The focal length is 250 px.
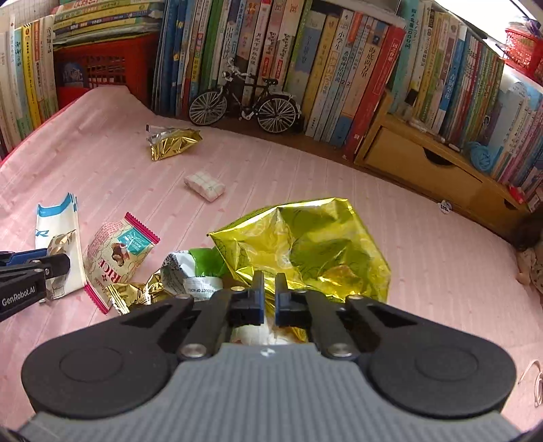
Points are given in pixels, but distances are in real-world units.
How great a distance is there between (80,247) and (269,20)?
1.221 feet

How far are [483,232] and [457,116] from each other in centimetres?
23.2

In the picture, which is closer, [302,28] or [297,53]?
[302,28]

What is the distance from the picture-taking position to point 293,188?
0.32m

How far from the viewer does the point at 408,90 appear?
32.8 cm

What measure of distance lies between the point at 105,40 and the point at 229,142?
10.81 inches

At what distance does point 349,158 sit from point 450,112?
0.22m

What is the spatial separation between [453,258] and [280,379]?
37.3 centimetres

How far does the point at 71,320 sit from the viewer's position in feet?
0.51

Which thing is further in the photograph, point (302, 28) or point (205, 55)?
point (205, 55)

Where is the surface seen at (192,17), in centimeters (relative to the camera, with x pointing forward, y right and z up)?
(26.4, -10.8, 28.2)

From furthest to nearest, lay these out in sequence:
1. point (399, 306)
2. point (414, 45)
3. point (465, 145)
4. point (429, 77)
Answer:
point (465, 145), point (429, 77), point (414, 45), point (399, 306)

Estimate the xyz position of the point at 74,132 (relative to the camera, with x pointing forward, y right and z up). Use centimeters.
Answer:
(27.3, -28.2, 12.1)

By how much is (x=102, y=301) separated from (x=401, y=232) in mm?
353

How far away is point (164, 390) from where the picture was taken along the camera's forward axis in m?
0.04

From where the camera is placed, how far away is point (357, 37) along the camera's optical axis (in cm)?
27.9

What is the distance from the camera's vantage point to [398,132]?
337mm

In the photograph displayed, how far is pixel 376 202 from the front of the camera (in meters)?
0.34

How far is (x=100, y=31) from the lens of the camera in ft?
0.83

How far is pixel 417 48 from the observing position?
28.4 cm

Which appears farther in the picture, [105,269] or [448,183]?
[448,183]

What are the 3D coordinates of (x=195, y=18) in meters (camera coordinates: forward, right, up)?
(0.269, -0.103, 0.281)

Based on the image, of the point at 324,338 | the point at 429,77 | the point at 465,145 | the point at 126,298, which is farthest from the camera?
the point at 465,145
